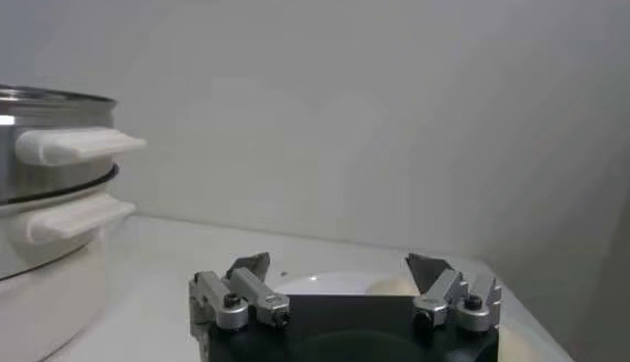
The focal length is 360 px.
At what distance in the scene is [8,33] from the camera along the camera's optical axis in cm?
65.5

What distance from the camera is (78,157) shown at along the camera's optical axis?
26.0 centimetres

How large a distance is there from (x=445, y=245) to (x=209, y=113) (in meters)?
0.476

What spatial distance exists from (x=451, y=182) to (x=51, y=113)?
555 millimetres

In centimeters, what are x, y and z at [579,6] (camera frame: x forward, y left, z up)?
(54.0, -40.6, 26.8)

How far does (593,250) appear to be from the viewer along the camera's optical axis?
0.625 m

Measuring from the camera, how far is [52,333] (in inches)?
12.30

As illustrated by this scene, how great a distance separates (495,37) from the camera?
22.03 inches

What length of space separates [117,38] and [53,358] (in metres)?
0.519

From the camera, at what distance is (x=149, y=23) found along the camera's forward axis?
617mm

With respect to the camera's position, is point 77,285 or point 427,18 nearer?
point 77,285

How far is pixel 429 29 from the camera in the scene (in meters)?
0.565

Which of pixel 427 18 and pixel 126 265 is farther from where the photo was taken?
pixel 427 18

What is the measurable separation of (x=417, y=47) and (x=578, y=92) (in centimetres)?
26.9

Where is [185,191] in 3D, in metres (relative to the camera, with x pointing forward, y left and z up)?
(0.667, 0.236, -0.019)

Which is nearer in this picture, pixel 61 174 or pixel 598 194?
pixel 61 174

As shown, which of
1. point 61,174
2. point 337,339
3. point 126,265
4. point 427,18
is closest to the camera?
point 337,339

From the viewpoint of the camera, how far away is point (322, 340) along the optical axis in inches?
5.43

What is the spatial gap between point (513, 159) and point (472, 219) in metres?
0.122

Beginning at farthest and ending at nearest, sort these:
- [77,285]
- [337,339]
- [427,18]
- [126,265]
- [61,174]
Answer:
[427,18] → [126,265] → [77,285] → [61,174] → [337,339]

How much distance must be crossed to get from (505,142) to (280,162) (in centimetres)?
38.0

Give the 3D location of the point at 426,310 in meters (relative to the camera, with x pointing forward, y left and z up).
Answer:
(0.148, -0.045, -0.053)

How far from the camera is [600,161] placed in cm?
58.8
